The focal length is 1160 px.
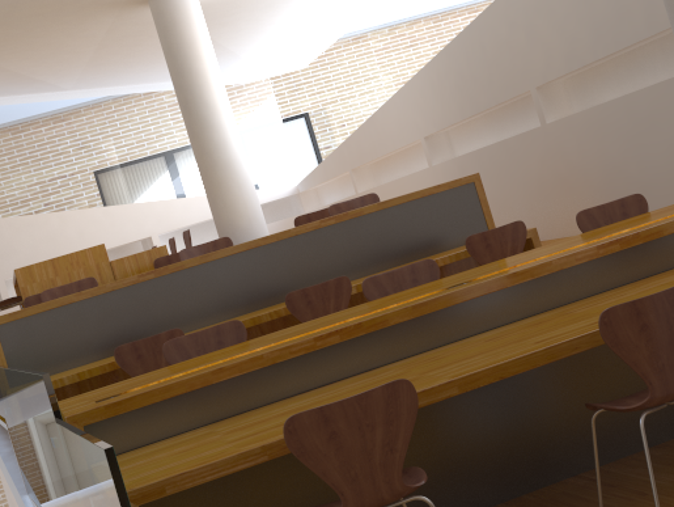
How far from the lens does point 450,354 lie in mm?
4026

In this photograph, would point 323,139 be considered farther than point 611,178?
Yes

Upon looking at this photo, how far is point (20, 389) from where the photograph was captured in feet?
16.2

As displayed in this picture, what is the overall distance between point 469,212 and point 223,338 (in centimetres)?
266

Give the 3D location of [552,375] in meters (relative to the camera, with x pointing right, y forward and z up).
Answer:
(0.80, 4.37, -0.45)

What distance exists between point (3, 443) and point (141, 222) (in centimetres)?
621

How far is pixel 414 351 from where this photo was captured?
4281mm

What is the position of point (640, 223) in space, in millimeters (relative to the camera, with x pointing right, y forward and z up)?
(1256, 4902, 126)

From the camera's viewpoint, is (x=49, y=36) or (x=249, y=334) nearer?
(x=249, y=334)

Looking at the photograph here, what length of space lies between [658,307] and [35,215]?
11036 mm

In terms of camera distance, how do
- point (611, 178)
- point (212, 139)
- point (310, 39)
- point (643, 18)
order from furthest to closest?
point (310, 39)
point (212, 139)
point (611, 178)
point (643, 18)

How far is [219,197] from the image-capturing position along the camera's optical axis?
986 cm

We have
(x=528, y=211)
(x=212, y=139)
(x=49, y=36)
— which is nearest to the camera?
(x=528, y=211)

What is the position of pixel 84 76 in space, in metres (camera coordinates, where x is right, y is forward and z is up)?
(-2.86, 12.96, 2.00)

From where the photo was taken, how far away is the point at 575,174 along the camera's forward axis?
7.86m

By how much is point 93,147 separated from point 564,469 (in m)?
10.5

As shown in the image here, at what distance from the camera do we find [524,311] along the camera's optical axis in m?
4.41

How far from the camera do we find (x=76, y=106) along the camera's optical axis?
13.9m

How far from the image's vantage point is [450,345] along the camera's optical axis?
14.0ft

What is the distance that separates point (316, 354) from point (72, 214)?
9.94 metres

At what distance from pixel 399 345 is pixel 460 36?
199 inches

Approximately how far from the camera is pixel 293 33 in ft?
41.0

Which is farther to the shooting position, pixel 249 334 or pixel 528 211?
pixel 528 211
